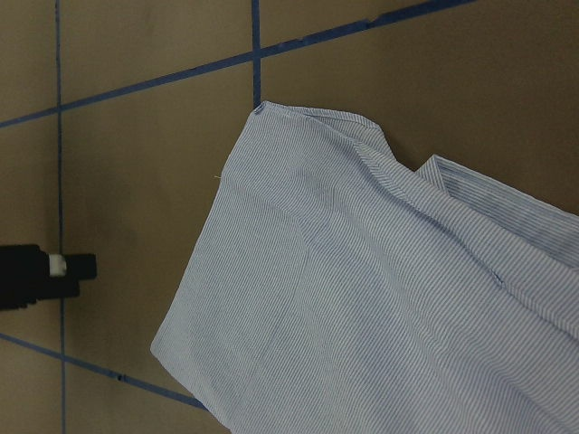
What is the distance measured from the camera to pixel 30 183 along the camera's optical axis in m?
0.713

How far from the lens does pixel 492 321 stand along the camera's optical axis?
318mm

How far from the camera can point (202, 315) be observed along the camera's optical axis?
473 millimetres

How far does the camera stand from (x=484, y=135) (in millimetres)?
323

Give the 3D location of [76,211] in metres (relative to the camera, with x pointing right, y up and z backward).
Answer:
(-0.326, 0.007, -0.637)

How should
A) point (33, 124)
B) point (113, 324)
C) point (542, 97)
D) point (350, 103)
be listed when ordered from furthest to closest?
point (33, 124), point (113, 324), point (350, 103), point (542, 97)

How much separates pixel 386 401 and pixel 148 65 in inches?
18.74

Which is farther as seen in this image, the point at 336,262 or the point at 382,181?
the point at 336,262

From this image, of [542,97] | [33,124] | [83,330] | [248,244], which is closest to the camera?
[542,97]

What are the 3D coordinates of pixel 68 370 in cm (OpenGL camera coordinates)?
(-35.0, -24.4, -65.7)

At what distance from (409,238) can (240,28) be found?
0.289 m

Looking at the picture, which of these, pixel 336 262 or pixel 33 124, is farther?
pixel 33 124

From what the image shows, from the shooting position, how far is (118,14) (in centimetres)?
57.0

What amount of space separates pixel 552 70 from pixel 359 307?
0.788 ft

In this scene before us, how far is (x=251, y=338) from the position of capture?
436 millimetres

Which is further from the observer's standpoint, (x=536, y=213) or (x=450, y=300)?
(x=450, y=300)

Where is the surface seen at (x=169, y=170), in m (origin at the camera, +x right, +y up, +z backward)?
(-0.150, 0.056, -0.520)

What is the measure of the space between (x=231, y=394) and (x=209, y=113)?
31.3 cm

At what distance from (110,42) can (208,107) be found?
8.63 inches

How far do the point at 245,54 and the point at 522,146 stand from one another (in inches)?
11.36

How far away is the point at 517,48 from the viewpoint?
12.17 inches

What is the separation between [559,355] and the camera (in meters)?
0.295

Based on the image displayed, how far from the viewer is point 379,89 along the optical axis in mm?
369
